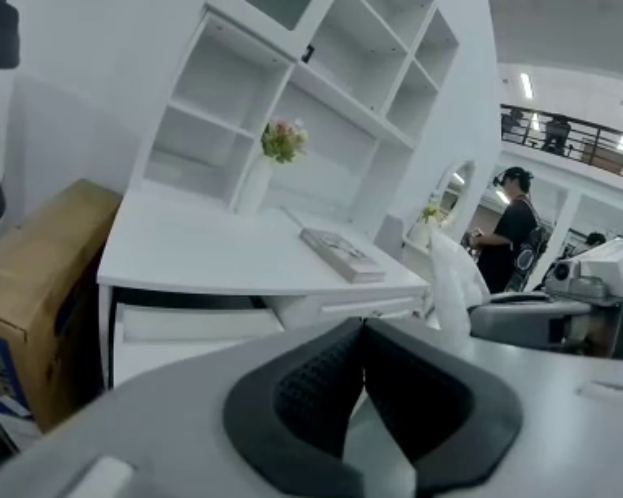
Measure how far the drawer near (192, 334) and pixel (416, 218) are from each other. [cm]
167.5

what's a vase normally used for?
it's used for holding and displaying flowers.

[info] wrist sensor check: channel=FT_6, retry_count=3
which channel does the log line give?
the channel is FT_6.

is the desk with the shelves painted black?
no, it's white

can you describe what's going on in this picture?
a black gripper is in the foreground, facing a white desk with shelves above it that holds a vase of flowers and what looks like a book or two. there's a cardboard box on the left, and on the right a person in dark clothes is standing near a mirror. a railing runs along an upper level in the background.

